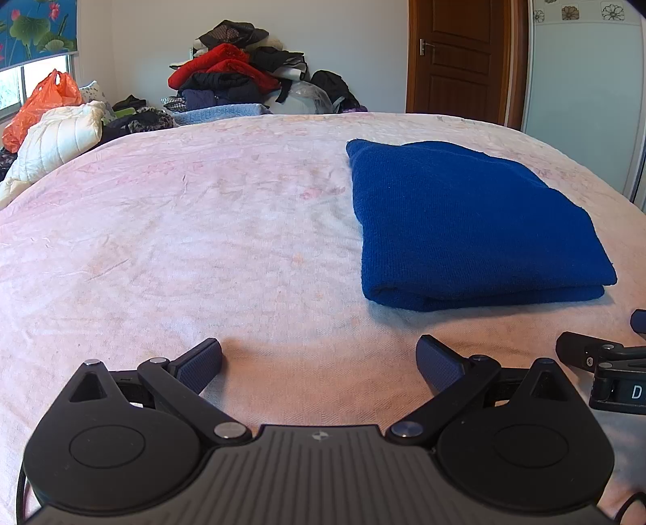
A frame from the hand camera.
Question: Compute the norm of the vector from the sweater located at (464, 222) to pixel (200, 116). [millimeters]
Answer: about 1014 millimeters

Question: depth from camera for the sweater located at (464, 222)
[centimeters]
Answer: about 18.6 centimeters

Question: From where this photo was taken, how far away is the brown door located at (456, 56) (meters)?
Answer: about 1.797 meters

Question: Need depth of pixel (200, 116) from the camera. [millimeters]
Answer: about 904 millimeters

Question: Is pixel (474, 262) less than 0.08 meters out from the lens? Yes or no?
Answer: no

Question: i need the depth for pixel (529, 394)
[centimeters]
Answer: about 6.4 centimeters

